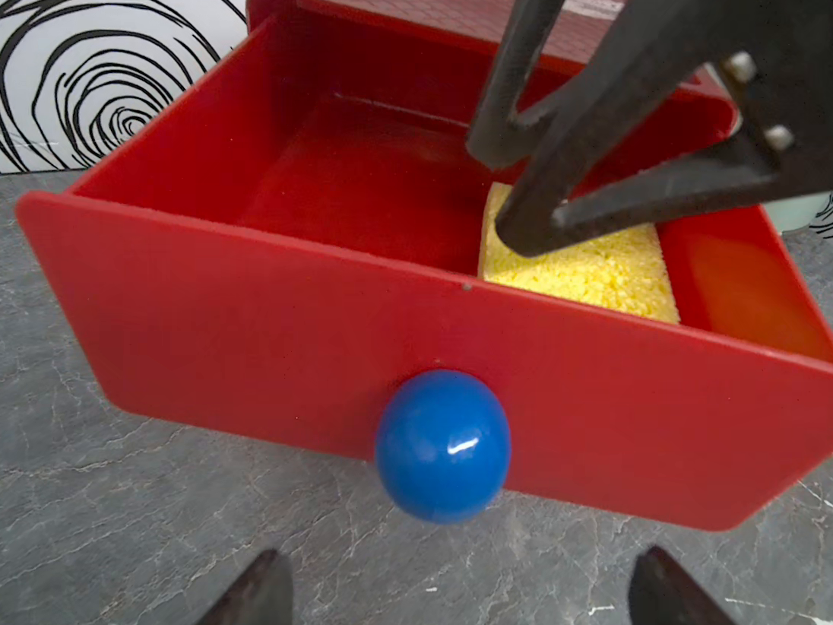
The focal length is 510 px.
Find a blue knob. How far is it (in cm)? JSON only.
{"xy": [445, 426], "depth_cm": 10.6}
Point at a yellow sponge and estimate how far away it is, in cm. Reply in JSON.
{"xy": [608, 271], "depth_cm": 17.3}
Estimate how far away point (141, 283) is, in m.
0.11
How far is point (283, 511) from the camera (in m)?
0.28
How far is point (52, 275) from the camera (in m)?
0.12
